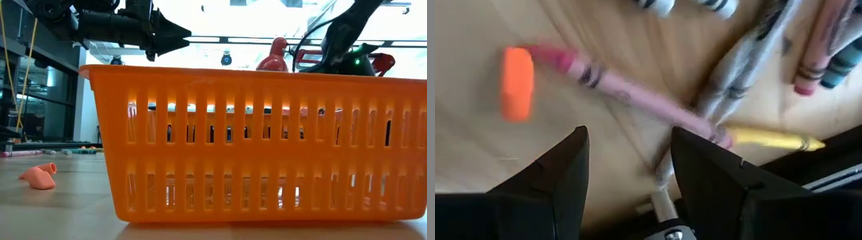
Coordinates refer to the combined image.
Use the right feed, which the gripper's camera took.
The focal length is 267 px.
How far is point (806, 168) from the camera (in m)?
0.159
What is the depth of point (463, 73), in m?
0.091
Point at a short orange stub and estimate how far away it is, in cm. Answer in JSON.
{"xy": [515, 83], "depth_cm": 9.0}
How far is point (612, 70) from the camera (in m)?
0.102
